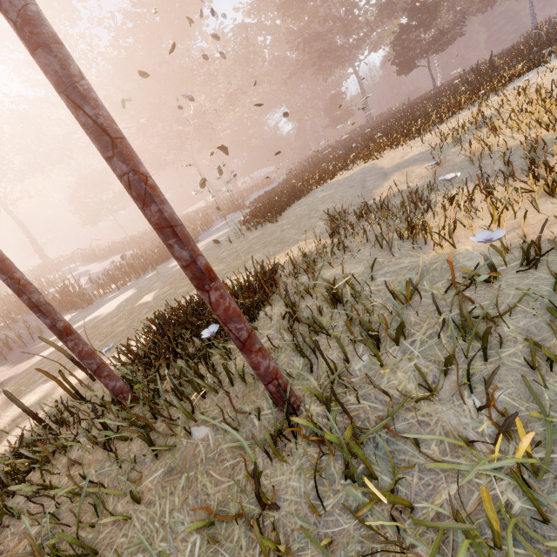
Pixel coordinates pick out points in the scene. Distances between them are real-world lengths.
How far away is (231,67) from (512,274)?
58153 mm

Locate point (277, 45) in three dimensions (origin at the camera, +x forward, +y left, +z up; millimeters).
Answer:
(59781, 280, 49973)

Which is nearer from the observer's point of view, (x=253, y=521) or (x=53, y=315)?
(x=253, y=521)

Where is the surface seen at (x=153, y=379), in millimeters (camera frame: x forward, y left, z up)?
(2879, 1291, -1048)

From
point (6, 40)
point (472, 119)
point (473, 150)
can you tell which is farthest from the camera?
point (6, 40)

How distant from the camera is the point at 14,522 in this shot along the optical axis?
240 cm

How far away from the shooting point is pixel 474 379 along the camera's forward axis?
168 centimetres

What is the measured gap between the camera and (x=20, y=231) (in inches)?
2203

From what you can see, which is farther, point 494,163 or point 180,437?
point 494,163

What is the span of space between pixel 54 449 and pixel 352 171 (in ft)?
37.7

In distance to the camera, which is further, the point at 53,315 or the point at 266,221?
the point at 266,221

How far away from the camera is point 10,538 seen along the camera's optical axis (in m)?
2.28

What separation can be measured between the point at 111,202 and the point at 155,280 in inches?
1670

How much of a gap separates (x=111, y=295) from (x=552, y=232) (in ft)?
57.1

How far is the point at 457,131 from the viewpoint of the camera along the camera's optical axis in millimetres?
8117

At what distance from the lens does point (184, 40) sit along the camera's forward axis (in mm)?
46000

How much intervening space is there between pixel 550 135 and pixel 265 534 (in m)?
7.64

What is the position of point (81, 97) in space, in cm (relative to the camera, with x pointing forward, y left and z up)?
(133, 94, 86)

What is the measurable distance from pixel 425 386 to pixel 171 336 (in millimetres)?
2736

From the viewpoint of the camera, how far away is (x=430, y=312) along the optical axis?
92.3 inches

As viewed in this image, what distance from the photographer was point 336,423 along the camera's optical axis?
1.77 meters

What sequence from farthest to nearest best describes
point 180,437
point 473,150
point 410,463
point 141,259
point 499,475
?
point 141,259 > point 473,150 > point 180,437 > point 410,463 > point 499,475

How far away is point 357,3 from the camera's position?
116 ft
